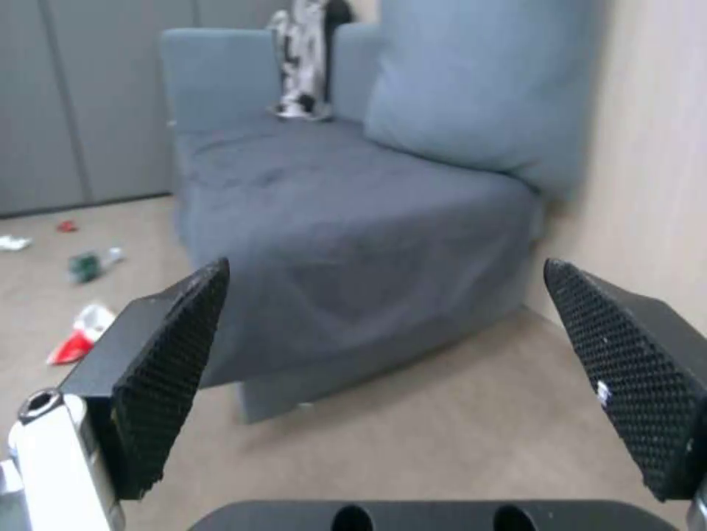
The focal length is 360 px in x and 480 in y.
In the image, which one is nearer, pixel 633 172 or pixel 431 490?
pixel 431 490

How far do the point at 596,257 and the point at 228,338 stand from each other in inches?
31.44

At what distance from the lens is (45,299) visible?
1.058 metres

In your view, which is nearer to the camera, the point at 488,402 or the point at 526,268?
the point at 488,402

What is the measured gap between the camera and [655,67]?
2.225 ft

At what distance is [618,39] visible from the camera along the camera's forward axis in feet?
2.348

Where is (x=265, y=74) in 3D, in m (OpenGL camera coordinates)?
(-0.426, 0.688, -1.737)

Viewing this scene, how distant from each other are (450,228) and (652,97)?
42.8 centimetres

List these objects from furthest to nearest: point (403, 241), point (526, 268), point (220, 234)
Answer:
point (526, 268) → point (403, 241) → point (220, 234)

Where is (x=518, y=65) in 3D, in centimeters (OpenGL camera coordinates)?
(35.8, 32.5, -77.9)

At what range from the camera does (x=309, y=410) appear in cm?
68.0

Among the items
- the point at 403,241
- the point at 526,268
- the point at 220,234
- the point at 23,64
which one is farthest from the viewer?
the point at 23,64

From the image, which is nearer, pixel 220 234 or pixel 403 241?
pixel 220 234

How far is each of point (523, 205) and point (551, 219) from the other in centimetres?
12.5

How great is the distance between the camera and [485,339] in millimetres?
855

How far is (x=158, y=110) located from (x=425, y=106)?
55.15 inches

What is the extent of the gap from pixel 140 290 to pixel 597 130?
4.134 ft

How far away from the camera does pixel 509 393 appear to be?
71.3 cm

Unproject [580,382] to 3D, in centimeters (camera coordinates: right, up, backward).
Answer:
(47.0, -18.2, -74.0)

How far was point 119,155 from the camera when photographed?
5.654 feet

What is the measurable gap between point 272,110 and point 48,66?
927mm

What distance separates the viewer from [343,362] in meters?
0.700

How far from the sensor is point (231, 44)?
5.445ft
